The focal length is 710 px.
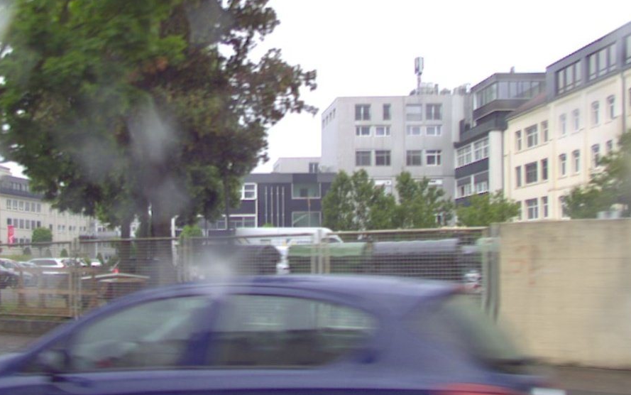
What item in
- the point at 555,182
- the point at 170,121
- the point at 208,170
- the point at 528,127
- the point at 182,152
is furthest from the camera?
the point at 528,127

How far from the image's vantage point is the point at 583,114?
68.3 m

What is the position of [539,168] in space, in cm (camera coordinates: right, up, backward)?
(2111, 248, -7594)

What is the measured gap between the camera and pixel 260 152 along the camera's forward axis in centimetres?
1765

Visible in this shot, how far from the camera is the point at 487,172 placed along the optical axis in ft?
276

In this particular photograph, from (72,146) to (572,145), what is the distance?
65.0m

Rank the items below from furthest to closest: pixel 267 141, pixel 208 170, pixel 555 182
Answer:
pixel 555 182
pixel 208 170
pixel 267 141

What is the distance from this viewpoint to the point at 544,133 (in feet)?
250

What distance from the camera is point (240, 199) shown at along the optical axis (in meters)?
30.3

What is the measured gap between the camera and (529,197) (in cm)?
7768

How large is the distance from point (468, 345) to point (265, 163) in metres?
14.9

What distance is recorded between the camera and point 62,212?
67.3ft

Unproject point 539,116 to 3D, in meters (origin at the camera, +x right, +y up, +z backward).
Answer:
(20.95, 7.44, -76.18)

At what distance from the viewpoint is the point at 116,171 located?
20.0 metres

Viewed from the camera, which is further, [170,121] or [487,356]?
[170,121]

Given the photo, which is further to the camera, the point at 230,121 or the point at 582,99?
the point at 582,99

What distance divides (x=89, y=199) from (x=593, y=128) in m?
52.8

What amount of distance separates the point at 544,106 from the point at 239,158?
6212 cm

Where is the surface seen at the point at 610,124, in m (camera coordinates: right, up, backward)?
(23.09, 5.48, -64.40)

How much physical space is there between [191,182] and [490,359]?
16.5 metres

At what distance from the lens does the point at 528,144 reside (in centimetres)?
7934

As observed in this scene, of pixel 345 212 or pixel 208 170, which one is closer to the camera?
pixel 208 170

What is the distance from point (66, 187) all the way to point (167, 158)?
27.8 ft
